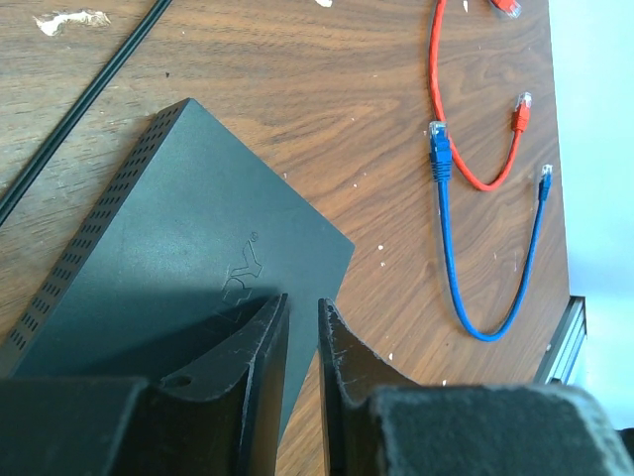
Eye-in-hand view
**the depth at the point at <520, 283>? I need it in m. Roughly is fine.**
0.44 meters, roughly.

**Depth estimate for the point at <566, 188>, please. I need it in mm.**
Depth: 605 millimeters.

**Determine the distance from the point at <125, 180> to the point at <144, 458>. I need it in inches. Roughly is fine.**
4 inches or so.

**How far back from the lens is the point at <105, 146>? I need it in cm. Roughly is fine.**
About 13 centimeters.

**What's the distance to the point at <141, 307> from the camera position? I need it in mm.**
Close to 114 millimeters.

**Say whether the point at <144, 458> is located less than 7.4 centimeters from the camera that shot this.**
yes

